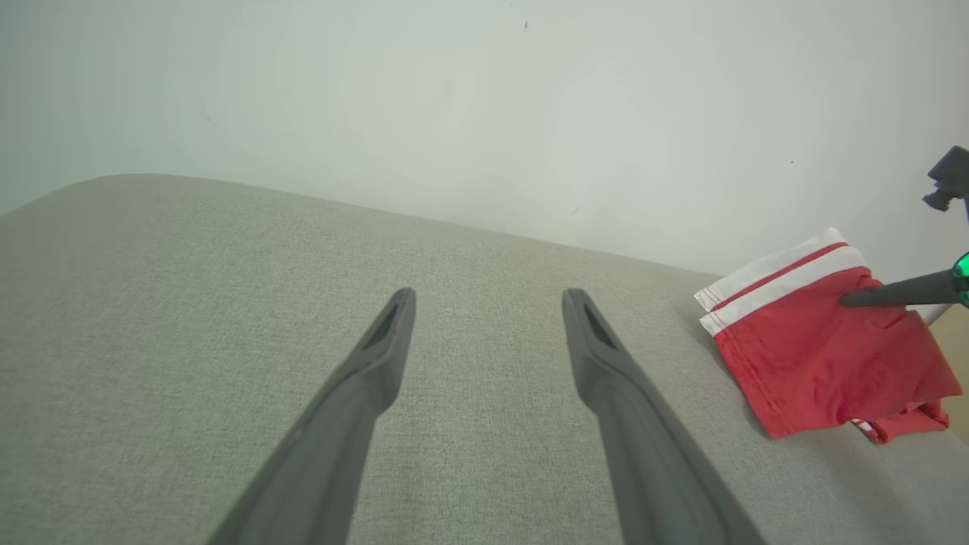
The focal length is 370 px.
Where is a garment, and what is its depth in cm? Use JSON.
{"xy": [817, 356], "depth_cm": 29.0}
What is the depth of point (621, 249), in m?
0.704
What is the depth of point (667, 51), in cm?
52.3
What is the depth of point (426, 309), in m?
0.291
